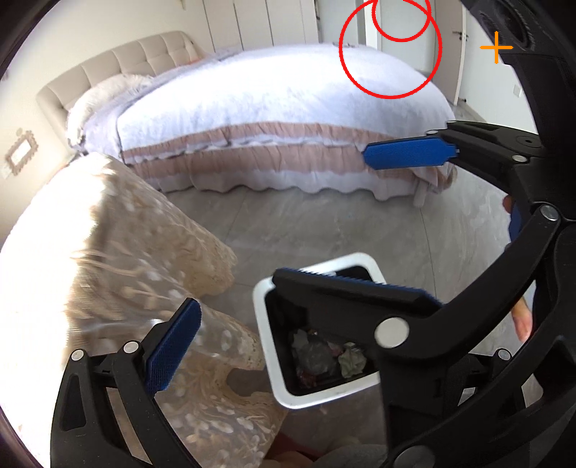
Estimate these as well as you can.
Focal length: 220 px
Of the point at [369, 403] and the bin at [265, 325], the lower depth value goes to the bin at [265, 325].
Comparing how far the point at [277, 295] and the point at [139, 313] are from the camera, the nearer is the point at [139, 313].
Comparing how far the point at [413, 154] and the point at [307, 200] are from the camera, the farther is the point at [307, 200].
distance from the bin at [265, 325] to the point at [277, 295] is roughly 70 mm
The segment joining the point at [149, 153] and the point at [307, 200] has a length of 745 mm.
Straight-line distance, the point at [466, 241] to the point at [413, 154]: 796 mm.
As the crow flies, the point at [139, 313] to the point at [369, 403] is 566 mm.
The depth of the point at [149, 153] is 805 mm.
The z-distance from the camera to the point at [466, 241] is 636 mm.
